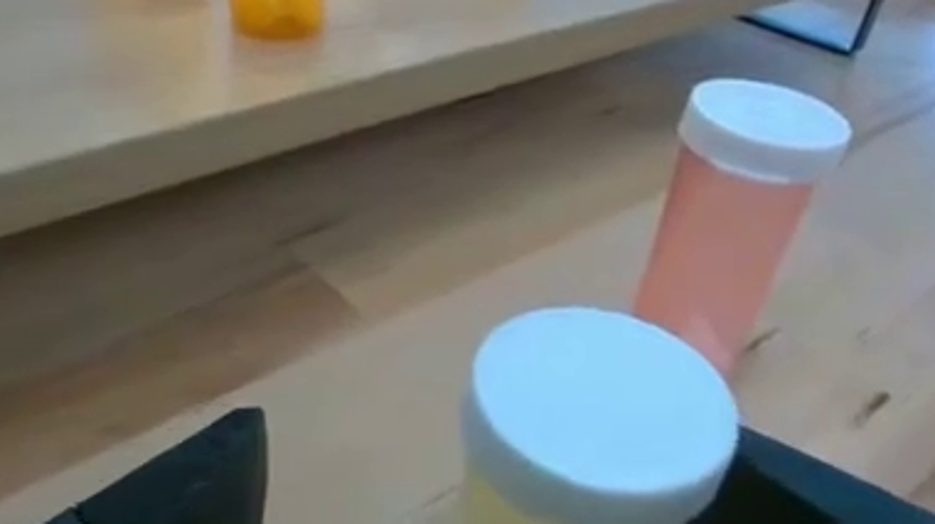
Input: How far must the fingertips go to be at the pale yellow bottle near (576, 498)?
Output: about 3.9 cm
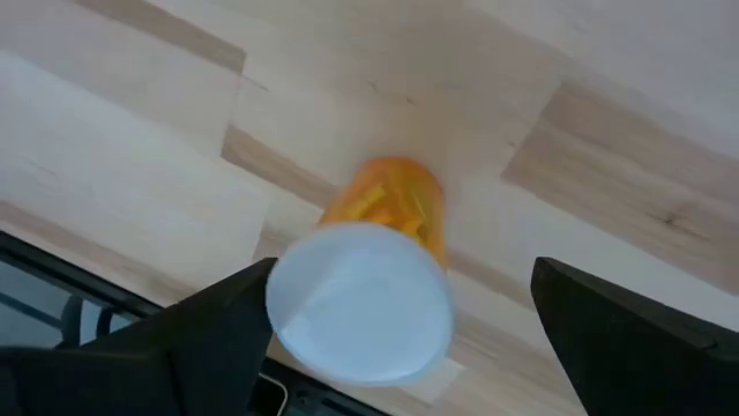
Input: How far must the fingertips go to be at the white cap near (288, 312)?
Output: about 3.7 cm
